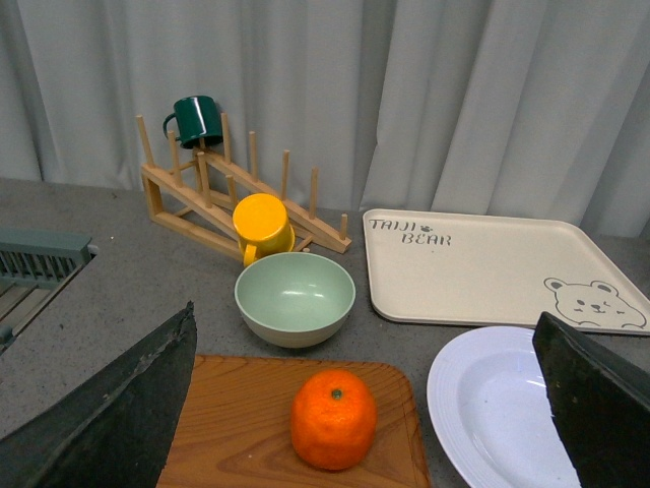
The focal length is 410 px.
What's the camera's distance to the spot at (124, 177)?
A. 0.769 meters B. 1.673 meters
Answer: A. 0.769 meters
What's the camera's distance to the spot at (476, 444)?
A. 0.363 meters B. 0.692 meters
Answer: A. 0.363 meters
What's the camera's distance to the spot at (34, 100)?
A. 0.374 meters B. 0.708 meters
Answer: B. 0.708 meters
